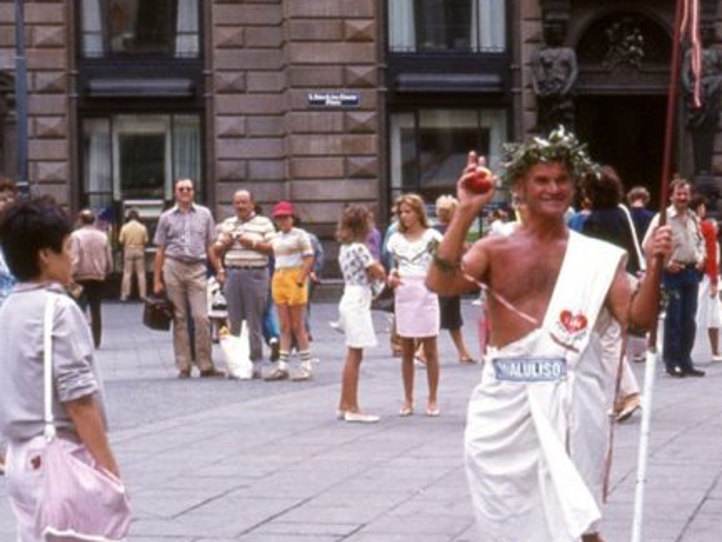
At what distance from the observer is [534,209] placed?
257 inches

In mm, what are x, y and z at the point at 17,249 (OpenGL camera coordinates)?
(-1017, 64, -5867)

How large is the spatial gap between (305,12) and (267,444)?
21025mm

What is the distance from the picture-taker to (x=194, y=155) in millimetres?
34615

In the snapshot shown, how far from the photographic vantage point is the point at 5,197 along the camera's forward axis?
1240 cm

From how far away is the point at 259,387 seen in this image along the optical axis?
18.3m

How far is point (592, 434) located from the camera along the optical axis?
251 inches

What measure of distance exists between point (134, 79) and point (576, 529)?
2877 cm

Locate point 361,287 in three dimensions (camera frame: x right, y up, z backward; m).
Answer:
(0.00, -0.14, -16.42)

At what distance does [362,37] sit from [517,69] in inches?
113

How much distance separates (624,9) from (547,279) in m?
28.9

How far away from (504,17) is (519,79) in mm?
1140

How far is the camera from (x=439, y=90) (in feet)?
113

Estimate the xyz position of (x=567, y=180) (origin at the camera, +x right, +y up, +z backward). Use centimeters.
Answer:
(69, 30, -656)

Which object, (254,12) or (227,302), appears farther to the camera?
(254,12)

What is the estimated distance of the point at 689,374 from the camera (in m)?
18.3

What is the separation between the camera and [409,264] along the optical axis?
52.5 feet

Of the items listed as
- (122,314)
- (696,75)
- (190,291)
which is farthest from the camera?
(122,314)

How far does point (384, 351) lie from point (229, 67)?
12.4 metres

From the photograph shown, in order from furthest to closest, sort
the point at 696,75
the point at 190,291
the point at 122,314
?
the point at 122,314
the point at 190,291
the point at 696,75

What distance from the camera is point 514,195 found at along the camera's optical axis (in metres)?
6.82

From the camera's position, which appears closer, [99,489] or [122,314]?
[99,489]
